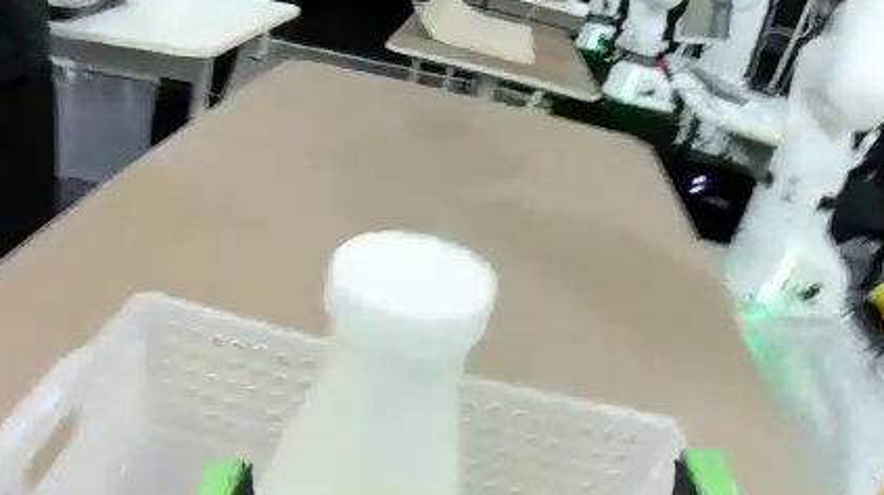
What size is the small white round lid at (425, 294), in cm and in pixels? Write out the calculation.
True size ≈ 4.9 cm
Edges: (328, 275), (492, 308)
Size in pixels = sqrt((492 - 328)^2 + (308 - 275)^2) = 167 px
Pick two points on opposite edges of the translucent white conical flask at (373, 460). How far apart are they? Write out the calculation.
True size ≈ 6.3 cm
Edges: (279, 449), (458, 470)
Size in pixels = sqrt((458 - 279)^2 + (470 - 449)^2) = 180 px
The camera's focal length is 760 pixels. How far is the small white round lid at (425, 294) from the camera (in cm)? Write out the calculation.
Depth = focal length * true size / size in pixels = 760 * 4.9 / 167 = 22.3 cm
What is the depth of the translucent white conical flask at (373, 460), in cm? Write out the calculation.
Depth = focal length * true size / size in pixels = 760 * 6.3 / 180 = 26.6 cm
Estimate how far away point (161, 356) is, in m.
0.362
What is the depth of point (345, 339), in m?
0.223
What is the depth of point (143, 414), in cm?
36.4
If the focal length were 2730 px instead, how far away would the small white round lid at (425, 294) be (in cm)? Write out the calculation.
Depth = focal length * true size / size in pixels = 2730 * 4.9 / 167 = 80.1 cm
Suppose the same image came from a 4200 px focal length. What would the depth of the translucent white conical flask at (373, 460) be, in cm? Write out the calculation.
Depth = focal length * true size / size in pixels = 4200 * 6.3 / 180 = 147.0 cm
